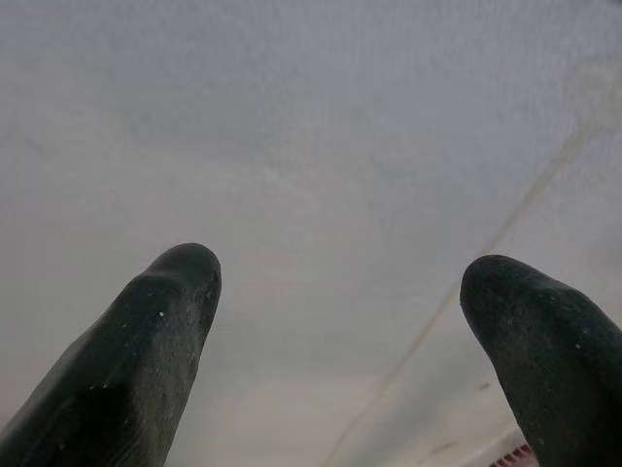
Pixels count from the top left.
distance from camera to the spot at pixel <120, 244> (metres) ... 0.242
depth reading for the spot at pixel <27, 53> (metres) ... 0.163
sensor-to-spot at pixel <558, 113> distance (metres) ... 0.219
